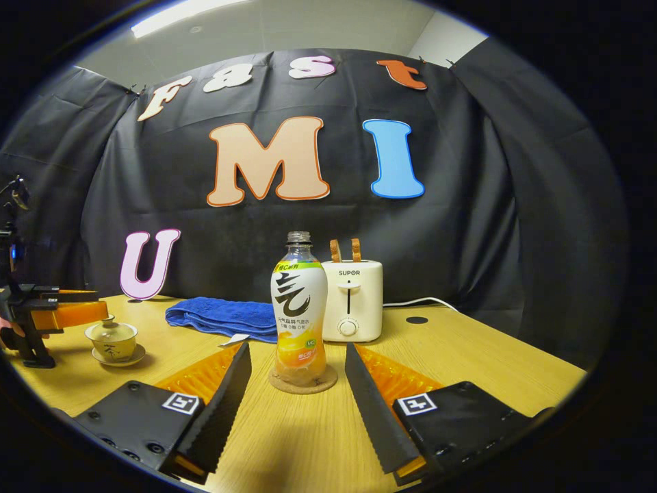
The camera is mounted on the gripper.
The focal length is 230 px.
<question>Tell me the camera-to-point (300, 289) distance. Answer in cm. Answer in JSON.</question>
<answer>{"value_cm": 21.4}</answer>
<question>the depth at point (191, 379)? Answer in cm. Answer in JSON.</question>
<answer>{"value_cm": 7.6}</answer>
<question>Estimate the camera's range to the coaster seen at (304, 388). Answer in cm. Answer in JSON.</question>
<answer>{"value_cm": 22.7}</answer>
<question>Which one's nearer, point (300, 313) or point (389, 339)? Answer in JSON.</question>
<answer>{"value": "point (300, 313)"}</answer>
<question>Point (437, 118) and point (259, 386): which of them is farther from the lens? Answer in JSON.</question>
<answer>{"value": "point (437, 118)"}</answer>
